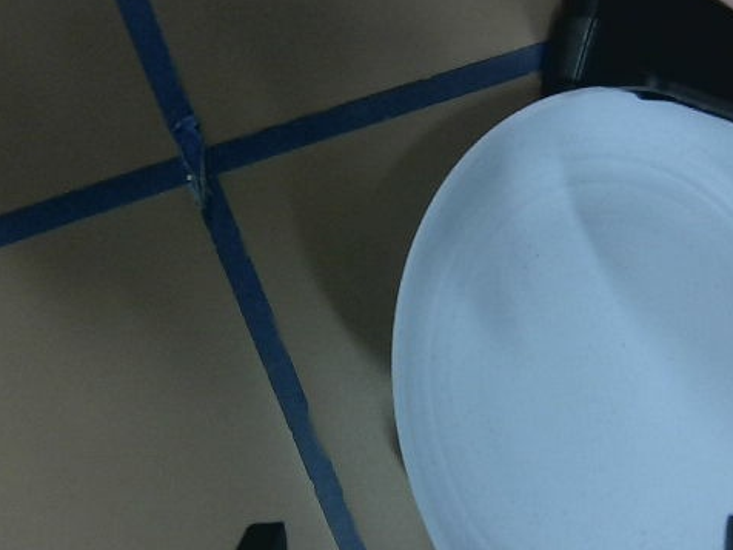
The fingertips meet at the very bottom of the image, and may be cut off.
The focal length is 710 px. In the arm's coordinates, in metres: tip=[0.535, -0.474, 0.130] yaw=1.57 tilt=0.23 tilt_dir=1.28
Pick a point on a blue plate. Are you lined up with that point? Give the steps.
Blue plate: at (639, 373)
Spot straight below the gripper: (437, 424)
Gap right in the picture ~ 0.083 m
Gap up in the picture ~ 0.002 m
Picture right, in the arm's axes = (cos(yaw), sin(yaw)) = (cos(1.57), sin(1.57)) = (0.001, 1.000)
Picture up, in the arm's axes = (-sin(yaw), cos(yaw)) = (-1.000, 0.001)
Move = gap right * picture right + gap up * picture up = 0.083 * (0.001, 1.000) + 0.002 * (-1.000, 0.001) = (-0.002, 0.083) m
Goal = tip + move = (0.535, -0.474) + (-0.002, 0.083) = (0.533, -0.391) m
Length of the move = sqrt((-0.002)**2 + 0.083**2) = 0.083 m
Lined up (within 0.02 m)? 0.083 >= 0.02, so no
